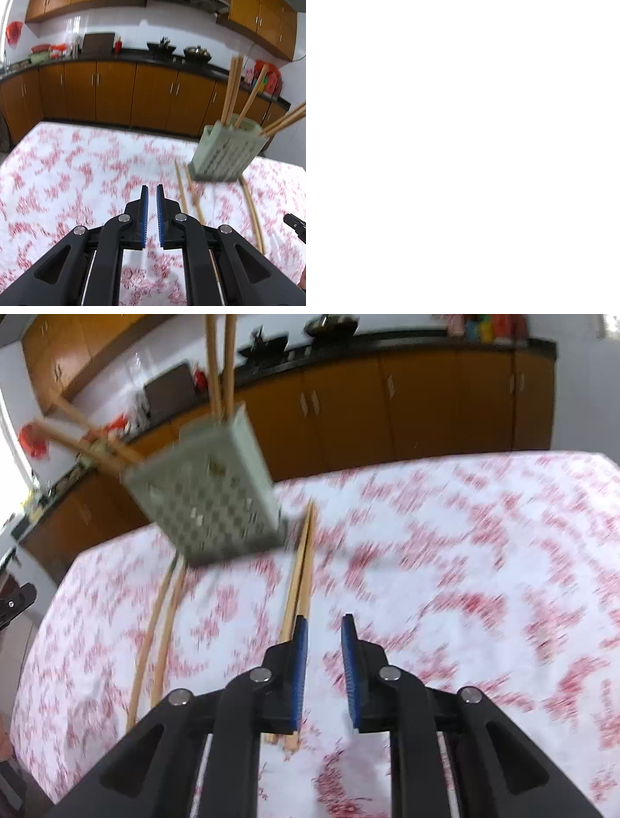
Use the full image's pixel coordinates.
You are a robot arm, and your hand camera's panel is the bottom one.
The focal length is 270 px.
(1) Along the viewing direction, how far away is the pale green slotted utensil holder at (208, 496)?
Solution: 23.4 centimeters.
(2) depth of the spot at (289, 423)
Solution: 123.1 centimeters.
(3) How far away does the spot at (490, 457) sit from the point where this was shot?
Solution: 31.2 centimeters.
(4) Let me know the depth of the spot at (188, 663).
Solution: 21.3 centimeters.
